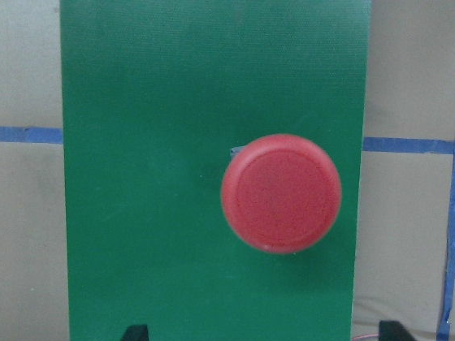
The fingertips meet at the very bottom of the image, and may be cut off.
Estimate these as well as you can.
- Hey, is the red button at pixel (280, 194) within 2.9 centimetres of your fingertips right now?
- no
